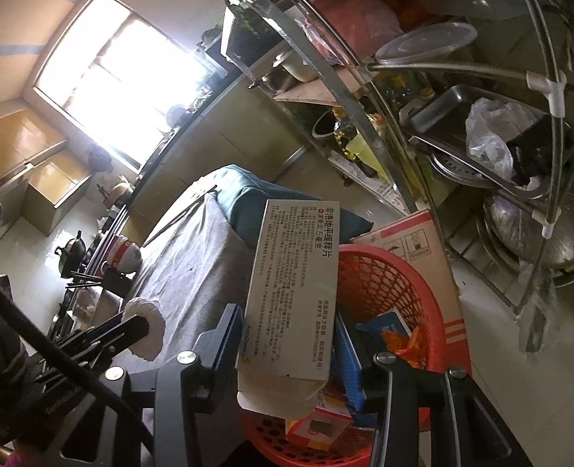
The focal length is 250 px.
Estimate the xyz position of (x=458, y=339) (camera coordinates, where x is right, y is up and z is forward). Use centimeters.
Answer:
(21.1, -12.8, 23.4)

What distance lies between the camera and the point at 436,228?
13.71 inches

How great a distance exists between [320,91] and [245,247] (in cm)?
43.5

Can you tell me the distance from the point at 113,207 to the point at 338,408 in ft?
7.297

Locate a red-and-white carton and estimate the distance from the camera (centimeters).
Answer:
(421,250), 34.2 centimeters

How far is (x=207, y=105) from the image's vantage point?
1.425 metres

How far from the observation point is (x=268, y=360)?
102 millimetres

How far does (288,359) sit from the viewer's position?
10.1 centimetres

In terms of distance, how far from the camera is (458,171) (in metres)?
0.321

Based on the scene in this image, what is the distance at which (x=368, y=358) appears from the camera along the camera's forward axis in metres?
0.076

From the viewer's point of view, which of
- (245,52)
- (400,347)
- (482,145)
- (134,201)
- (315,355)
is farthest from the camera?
(134,201)

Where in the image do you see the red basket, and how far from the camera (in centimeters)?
(393, 279), 23.7 centimeters

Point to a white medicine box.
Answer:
(293, 295)

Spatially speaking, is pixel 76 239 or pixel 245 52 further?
pixel 245 52

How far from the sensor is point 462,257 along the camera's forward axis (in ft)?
1.959

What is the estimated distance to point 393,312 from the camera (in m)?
0.276

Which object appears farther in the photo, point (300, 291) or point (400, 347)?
point (400, 347)

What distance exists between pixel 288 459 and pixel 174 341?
216 millimetres

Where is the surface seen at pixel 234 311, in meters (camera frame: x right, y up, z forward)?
(-0.024, -0.036, 0.109)

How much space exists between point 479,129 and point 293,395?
1.385ft
